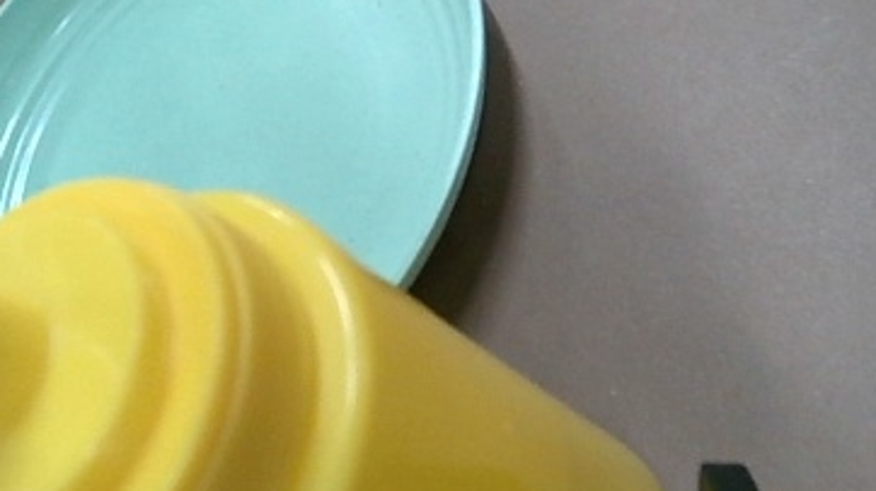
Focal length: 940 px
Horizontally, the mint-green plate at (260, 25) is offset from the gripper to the left.
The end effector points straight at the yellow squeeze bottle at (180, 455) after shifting 1 centimeter left and 5 centimeters up.
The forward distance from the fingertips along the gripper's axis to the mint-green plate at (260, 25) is 14 centimeters.
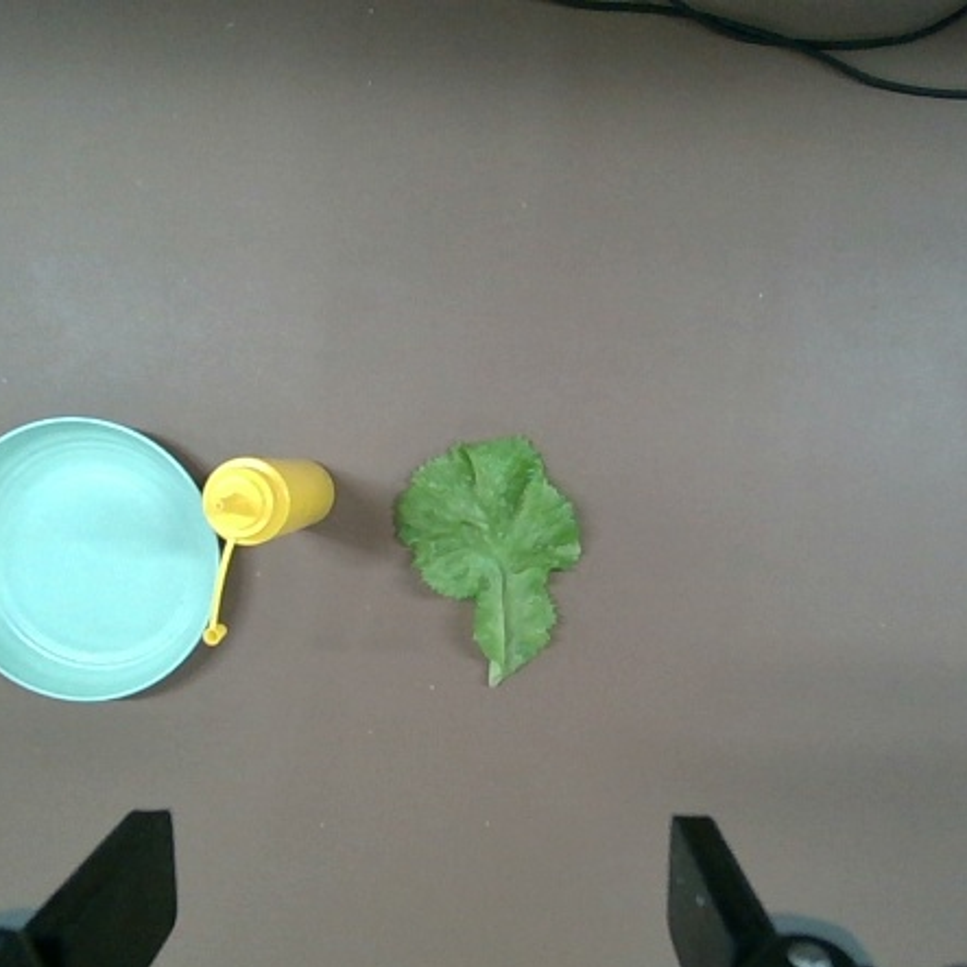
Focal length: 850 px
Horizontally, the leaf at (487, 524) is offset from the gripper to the right.
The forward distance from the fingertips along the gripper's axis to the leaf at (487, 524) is 42 centimeters.
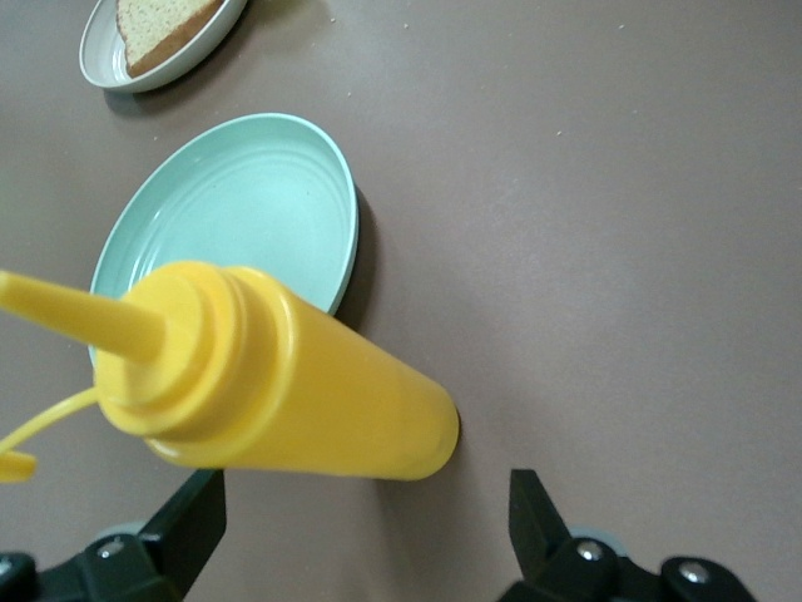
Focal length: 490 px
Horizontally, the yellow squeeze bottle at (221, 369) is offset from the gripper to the left.
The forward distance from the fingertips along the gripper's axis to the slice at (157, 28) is 29 centimeters.
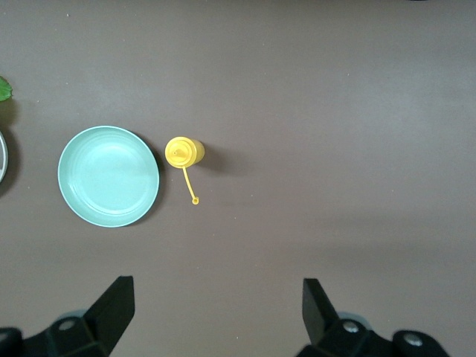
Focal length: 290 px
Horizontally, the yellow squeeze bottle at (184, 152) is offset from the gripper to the left.
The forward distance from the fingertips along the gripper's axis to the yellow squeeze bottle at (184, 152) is 27 centimeters.
